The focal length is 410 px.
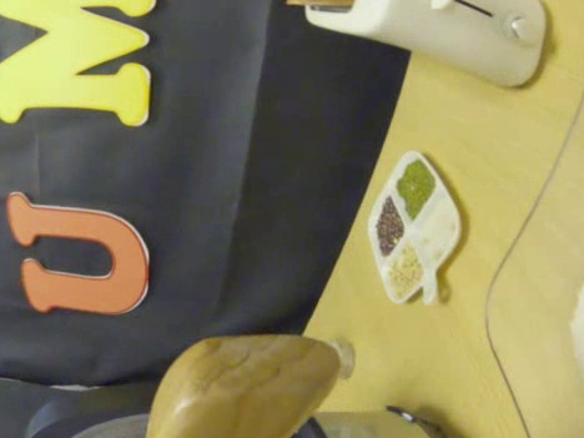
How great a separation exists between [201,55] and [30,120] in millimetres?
326

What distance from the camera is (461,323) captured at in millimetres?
412

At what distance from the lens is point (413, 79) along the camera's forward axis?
1.847ft

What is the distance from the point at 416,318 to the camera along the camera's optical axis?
49.4 centimetres

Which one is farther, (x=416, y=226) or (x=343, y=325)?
(x=343, y=325)

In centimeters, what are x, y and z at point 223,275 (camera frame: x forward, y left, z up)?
(77.3, 13.2, -12.4)

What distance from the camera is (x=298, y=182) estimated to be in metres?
0.703

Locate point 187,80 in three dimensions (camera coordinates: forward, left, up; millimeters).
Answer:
(604, 150, 260)

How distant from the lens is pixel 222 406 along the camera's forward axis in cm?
7.4

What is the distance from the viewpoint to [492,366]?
0.348 metres

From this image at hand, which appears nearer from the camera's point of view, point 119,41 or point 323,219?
point 119,41

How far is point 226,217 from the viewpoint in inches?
28.40

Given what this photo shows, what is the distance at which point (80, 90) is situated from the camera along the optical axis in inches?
22.96

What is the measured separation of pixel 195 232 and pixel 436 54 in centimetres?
55.9

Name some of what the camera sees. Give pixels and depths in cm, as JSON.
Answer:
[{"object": "small divided dish", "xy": [414, 227], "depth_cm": 50.9}, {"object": "bowl", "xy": [236, 421], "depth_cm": 7.5}]

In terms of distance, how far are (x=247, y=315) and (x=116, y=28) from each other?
2.221ft

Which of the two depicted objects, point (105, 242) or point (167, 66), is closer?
point (167, 66)

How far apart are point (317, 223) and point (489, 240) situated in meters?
0.384
